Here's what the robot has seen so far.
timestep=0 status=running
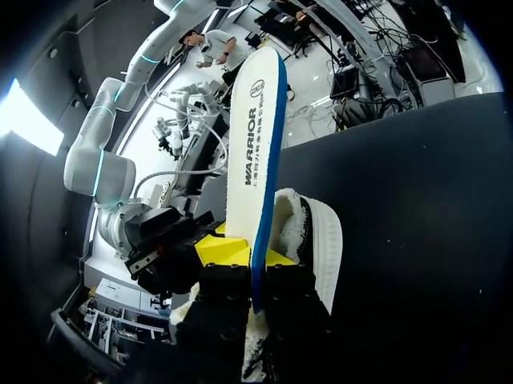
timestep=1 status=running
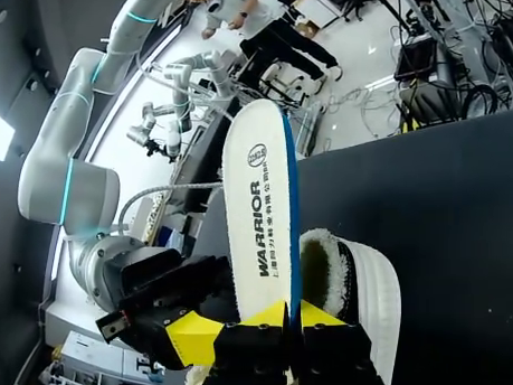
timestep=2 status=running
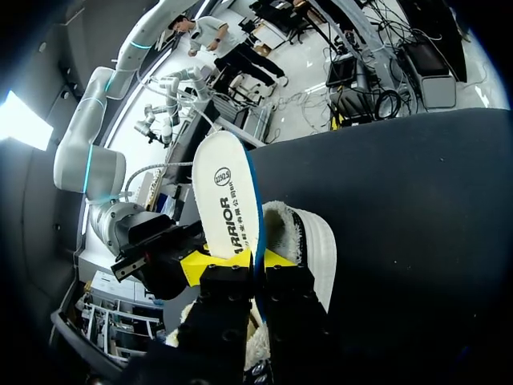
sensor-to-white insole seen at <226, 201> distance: 122 millimeters
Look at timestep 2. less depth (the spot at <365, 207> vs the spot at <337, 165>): the spot at <365, 207>
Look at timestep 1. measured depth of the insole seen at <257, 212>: 118 millimeters
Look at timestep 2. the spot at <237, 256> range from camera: 99 millimeters
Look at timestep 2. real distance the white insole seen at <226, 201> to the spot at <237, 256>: 41 millimeters
